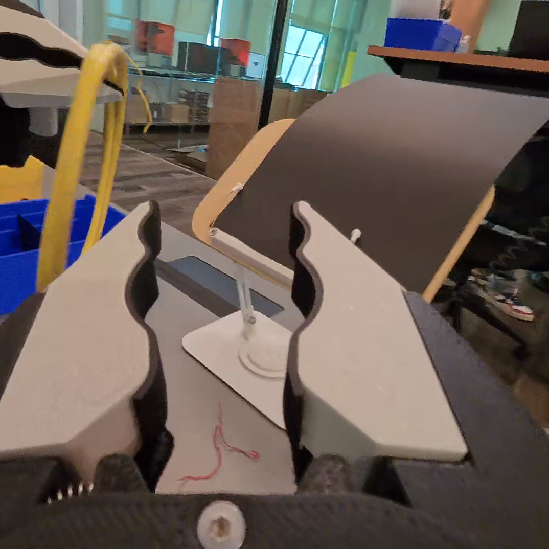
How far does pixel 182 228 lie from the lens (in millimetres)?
2754

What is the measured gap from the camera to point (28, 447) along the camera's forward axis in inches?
2.36

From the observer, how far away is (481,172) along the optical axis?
1.590ft

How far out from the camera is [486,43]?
385.4 cm

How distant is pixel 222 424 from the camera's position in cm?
49.5

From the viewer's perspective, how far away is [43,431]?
6.2 centimetres

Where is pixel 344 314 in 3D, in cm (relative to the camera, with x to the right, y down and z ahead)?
(1.4, 0.8, 8.9)

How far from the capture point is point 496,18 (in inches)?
148.54

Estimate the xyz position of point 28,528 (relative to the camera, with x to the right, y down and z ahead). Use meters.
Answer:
(-0.030, 0.030, 0.048)

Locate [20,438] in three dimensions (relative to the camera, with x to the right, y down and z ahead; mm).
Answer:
(-39, 25, 61)

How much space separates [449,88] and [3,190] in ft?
3.275

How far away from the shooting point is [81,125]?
146 mm

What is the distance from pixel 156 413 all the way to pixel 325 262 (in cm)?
5.3

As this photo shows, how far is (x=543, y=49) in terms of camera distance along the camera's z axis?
1.501m
